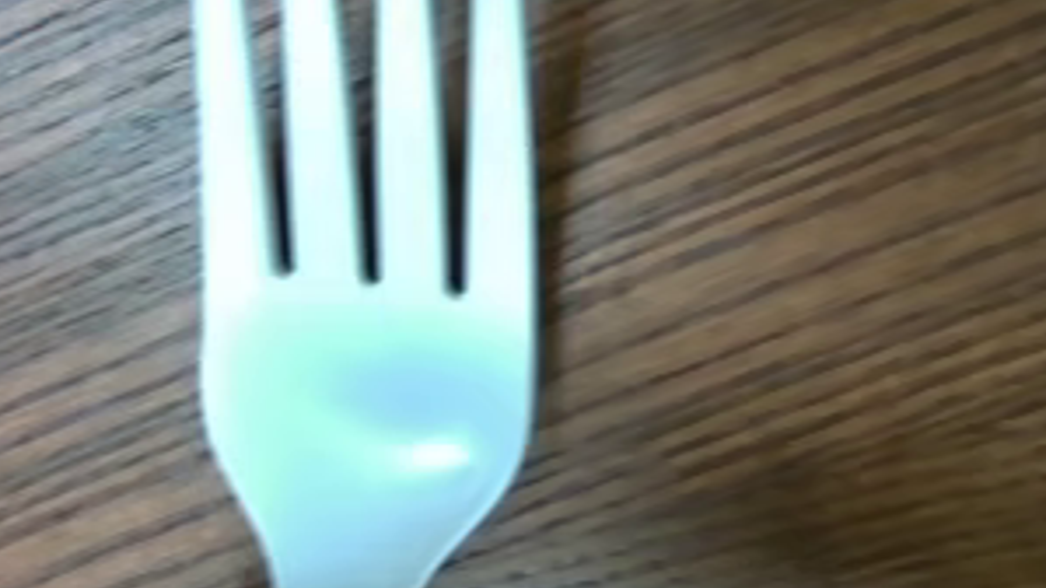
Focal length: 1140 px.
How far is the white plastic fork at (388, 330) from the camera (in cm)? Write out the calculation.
True span: about 2.8 cm
Endpoints: (203, 336), (535, 327)
Apparent span = sqrt((535 - 203)^2 + (336 - 327)^2) = 332 px
Depth = focal length * true span / apparent span = 1140 * 2.8 / 332 = 9.6 cm
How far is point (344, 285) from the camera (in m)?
0.092
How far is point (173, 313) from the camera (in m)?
0.097
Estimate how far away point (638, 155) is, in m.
0.090
